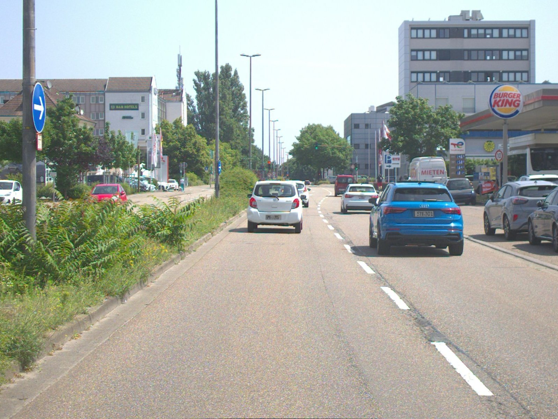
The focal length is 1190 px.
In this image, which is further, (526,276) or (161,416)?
(526,276)

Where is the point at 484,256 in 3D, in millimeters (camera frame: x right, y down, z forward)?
(4408, 1010, 25710)

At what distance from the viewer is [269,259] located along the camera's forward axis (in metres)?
23.7

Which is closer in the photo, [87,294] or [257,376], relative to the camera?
[257,376]

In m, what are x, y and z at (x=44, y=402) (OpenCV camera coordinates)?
(-1.66, 1.36, 8.45)

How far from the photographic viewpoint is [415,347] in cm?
1158

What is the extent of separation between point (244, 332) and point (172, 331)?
2.51 ft

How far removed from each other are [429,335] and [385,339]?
0.69 meters

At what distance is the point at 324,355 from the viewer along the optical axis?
11.0 m

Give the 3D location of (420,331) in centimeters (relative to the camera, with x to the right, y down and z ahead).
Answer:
(153, 130, 1291)

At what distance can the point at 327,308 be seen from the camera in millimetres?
14893

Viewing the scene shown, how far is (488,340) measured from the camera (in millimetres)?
12230

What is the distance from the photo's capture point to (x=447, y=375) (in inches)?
390

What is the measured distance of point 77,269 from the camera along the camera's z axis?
45.7 feet

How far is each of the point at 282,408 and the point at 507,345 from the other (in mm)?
4063

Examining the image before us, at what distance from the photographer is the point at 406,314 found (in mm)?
14453

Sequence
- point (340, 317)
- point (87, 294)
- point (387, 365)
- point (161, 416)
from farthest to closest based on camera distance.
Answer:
1. point (340, 317)
2. point (87, 294)
3. point (387, 365)
4. point (161, 416)

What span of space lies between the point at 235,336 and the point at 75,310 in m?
1.65

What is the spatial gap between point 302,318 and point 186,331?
1.83 m

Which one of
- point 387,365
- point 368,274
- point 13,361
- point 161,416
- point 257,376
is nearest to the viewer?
point 161,416

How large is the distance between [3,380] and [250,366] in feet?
8.97

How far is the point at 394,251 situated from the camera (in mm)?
25270

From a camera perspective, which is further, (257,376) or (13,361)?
(257,376)
